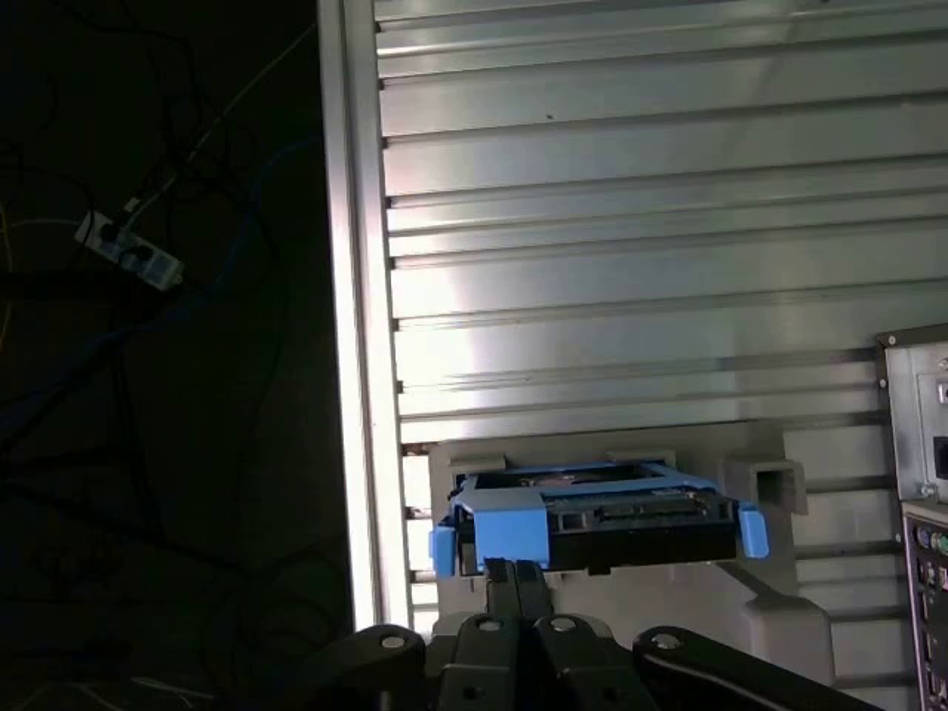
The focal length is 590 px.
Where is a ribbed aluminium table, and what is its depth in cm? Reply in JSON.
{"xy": [622, 222], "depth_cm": 37.0}
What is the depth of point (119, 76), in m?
1.24
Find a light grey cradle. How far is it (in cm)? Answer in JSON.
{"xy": [773, 482], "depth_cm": 33.2}
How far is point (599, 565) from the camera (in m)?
0.21
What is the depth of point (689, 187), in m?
0.37
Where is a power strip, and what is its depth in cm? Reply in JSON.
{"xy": [134, 252], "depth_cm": 120.5}
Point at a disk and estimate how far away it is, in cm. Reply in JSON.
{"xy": [622, 519], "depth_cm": 21.1}
